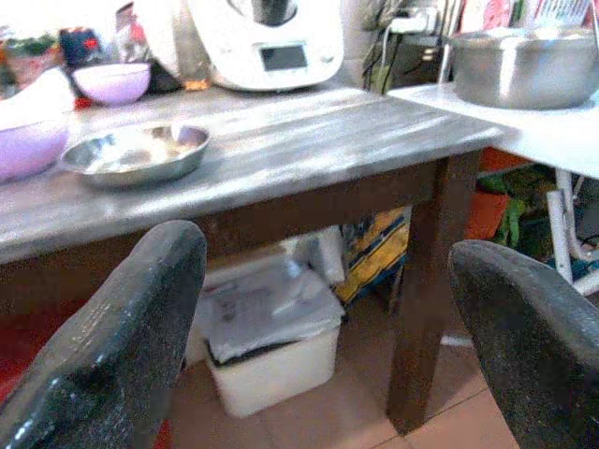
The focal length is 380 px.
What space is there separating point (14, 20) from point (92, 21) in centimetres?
13.9

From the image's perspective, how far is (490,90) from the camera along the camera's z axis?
0.627 metres

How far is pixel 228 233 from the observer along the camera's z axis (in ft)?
1.418

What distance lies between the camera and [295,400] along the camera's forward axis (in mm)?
968

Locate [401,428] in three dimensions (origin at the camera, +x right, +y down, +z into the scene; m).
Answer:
(0.228, 0.481, 0.883)

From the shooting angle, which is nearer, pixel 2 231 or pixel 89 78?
pixel 2 231

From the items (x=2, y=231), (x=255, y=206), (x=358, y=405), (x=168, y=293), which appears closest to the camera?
(x=168, y=293)

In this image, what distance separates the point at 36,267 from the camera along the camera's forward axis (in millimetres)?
348

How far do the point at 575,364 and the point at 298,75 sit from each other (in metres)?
0.767

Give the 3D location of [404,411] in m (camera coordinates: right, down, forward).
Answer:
(0.227, 0.423, 0.850)

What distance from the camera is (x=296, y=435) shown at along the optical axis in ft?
2.914

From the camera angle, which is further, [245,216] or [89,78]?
[89,78]

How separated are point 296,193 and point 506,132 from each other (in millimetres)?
345

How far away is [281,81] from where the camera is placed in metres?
0.744

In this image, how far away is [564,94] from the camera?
59.3 centimetres

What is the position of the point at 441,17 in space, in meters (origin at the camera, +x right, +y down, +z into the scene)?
(0.310, -0.463, 0.852)

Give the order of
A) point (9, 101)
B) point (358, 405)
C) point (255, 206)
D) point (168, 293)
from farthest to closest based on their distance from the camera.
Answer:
point (358, 405) → point (9, 101) → point (255, 206) → point (168, 293)

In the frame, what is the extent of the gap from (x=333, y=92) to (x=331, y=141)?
31.9 centimetres

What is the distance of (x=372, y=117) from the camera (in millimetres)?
590

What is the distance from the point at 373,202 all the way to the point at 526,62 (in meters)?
0.327

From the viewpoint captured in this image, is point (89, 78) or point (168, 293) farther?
point (89, 78)

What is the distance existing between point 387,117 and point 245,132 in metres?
0.218

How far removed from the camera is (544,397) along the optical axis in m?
0.067
